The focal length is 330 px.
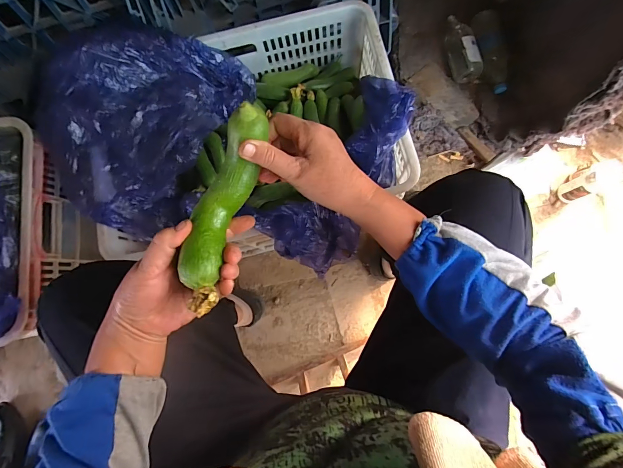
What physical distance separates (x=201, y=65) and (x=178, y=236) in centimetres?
51.2

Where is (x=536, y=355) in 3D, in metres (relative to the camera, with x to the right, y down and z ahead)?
(0.187, 0.100, 0.275)

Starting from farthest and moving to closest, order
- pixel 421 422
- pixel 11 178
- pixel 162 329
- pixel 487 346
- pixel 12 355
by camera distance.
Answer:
pixel 12 355
pixel 11 178
pixel 162 329
pixel 487 346
pixel 421 422

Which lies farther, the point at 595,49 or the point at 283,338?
the point at 283,338

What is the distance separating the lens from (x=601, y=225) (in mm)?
889

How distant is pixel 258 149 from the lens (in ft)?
1.04

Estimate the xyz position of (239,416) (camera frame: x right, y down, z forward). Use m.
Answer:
(-0.093, 0.236, 0.446)

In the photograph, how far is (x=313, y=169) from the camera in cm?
31.9

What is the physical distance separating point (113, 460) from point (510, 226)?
462 mm

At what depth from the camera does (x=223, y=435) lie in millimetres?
430

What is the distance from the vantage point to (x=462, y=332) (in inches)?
12.63

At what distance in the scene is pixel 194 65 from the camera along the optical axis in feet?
2.24

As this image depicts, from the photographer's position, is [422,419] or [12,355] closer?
[422,419]

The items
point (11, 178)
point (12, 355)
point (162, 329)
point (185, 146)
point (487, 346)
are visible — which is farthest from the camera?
point (12, 355)

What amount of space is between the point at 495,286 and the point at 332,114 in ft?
1.81

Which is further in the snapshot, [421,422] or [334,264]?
[334,264]

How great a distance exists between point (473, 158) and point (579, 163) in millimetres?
281

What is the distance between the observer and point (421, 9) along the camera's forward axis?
910 millimetres

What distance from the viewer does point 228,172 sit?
0.34 metres

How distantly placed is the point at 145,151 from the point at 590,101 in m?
0.84

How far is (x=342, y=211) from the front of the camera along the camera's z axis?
0.33 m

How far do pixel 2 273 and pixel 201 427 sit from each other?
46.6 centimetres

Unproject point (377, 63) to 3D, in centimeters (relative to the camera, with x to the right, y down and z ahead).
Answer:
(13.3, -34.1, 65.5)
